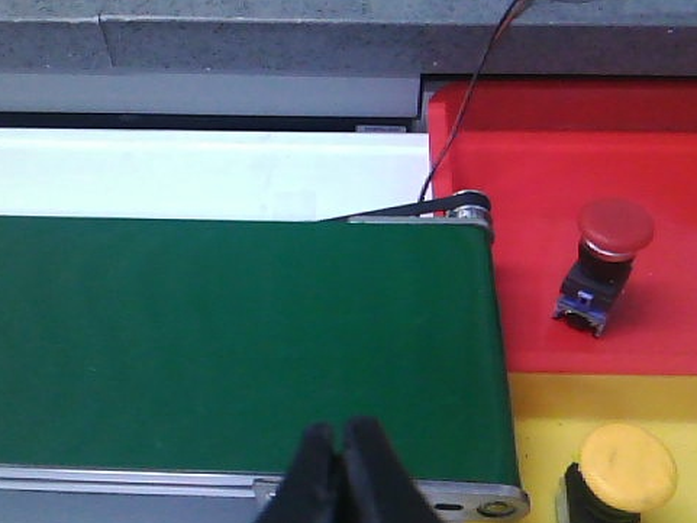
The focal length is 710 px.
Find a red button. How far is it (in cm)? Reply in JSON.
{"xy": [618, 226], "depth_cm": 36.9}
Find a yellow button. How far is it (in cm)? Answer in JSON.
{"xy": [626, 465], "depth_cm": 29.0}
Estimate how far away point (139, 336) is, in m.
0.34
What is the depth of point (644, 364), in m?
0.37
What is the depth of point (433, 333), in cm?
34.3
